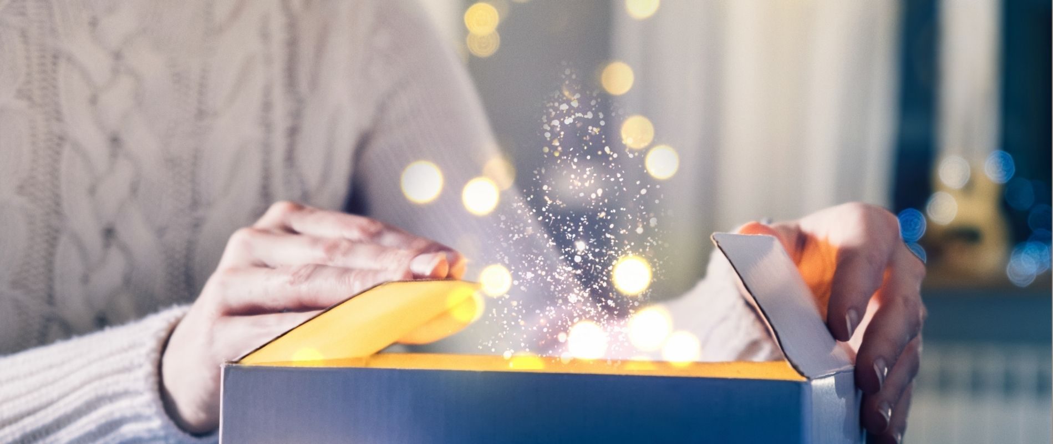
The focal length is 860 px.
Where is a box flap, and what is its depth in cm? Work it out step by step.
Pixel: (377, 323)
Edges: (238, 361), (478, 296)
Span in pixels = √((478 - 238)² + (361 - 296)²) = 249 px
Real span ≈ 10.3 cm
Depth = focal length · real span / span in pixels = 860 · 10.3 / 249 = 35.6 cm
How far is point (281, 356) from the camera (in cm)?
32.7
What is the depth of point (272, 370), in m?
0.318
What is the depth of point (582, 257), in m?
0.421
